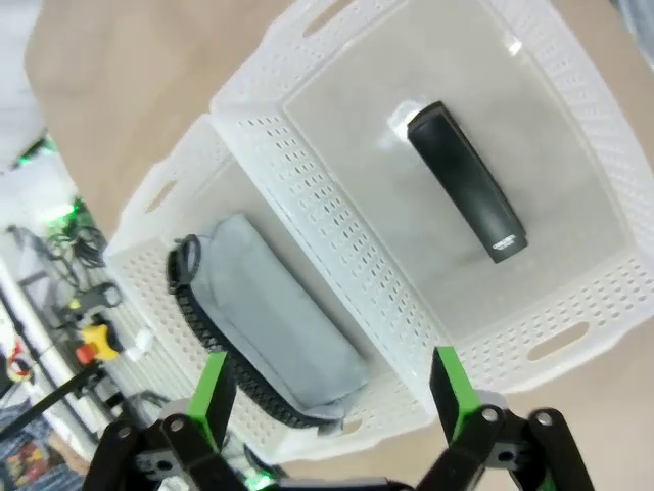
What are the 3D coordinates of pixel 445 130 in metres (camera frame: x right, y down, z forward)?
(0.070, -0.073, 0.207)

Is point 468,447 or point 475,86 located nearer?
point 468,447

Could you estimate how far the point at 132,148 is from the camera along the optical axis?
1.219 feet

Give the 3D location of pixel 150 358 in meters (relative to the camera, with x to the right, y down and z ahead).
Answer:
(-0.388, 0.232, 0.718)

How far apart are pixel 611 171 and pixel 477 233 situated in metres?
0.114

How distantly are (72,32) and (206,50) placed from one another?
264 millimetres

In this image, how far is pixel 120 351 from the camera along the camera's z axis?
2.449ft

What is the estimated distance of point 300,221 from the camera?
248 millimetres

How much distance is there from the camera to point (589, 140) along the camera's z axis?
21.2cm

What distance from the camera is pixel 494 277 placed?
28.0 centimetres

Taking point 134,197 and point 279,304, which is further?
point 279,304

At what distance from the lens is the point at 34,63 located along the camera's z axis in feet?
1.304

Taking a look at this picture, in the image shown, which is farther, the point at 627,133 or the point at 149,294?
the point at 149,294

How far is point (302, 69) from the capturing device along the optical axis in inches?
10.06

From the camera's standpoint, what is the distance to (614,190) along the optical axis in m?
0.216

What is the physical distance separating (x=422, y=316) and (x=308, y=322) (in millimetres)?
105

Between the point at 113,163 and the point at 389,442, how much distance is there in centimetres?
46.7

